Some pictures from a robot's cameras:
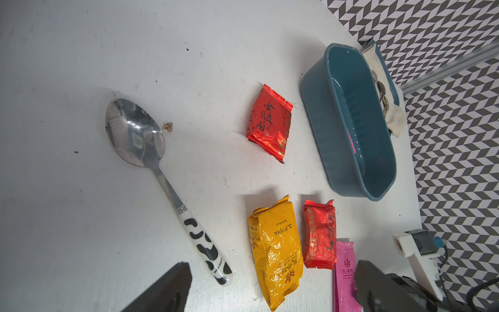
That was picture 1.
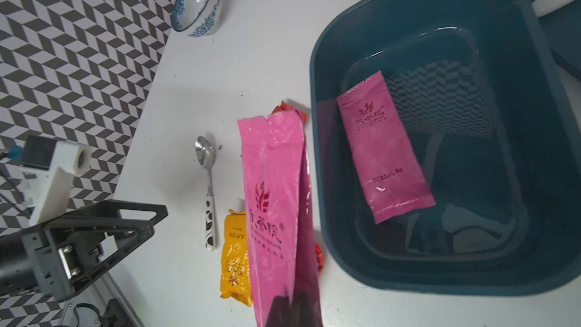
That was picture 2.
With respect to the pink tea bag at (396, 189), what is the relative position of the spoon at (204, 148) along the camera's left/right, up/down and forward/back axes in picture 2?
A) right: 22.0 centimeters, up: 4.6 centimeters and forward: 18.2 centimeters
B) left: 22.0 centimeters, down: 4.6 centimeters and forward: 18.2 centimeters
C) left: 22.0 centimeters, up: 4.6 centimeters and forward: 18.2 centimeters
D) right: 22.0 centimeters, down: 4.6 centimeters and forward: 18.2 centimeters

C

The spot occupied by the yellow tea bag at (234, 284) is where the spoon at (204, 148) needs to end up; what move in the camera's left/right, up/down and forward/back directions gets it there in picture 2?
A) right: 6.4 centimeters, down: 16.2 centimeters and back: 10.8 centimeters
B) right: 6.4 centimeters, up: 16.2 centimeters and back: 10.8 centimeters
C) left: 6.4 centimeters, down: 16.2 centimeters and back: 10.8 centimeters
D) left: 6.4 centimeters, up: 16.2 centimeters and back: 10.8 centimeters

A

